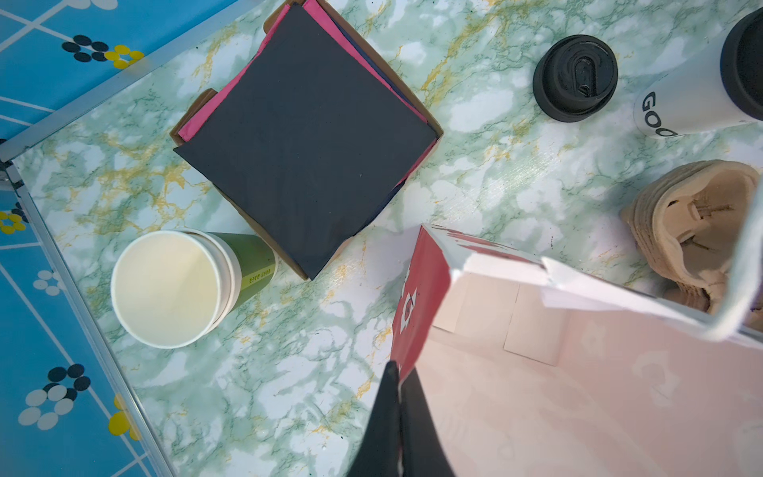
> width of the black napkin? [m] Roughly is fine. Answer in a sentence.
The width of the black napkin is 0.20 meters.
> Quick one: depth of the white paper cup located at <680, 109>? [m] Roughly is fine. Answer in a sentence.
The white paper cup located at <680, 109> sits 0.27 meters from the camera.
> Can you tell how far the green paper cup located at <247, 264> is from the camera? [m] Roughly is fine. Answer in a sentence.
The distance between the lens and the green paper cup located at <247, 264> is 0.26 meters.
